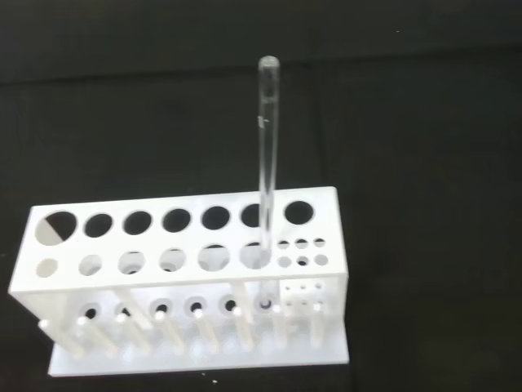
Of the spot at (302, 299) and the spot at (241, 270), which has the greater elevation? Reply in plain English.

It's the spot at (241, 270).

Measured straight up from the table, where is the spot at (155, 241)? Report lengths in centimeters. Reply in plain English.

It's 8.9cm up.

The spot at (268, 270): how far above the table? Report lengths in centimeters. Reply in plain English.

It's 9.1cm up.

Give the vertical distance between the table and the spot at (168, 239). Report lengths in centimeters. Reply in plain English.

Its height is 8.9cm.

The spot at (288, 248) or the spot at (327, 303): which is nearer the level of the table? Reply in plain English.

It's the spot at (327, 303).

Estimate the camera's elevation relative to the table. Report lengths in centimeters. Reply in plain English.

It's 38.5cm up.

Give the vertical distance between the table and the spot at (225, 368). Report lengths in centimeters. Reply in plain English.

Its height is 0.0cm.

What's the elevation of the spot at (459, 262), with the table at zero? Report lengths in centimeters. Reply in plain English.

Its height is 0.0cm.

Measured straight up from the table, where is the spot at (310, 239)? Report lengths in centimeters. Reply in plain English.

Its height is 9.0cm.

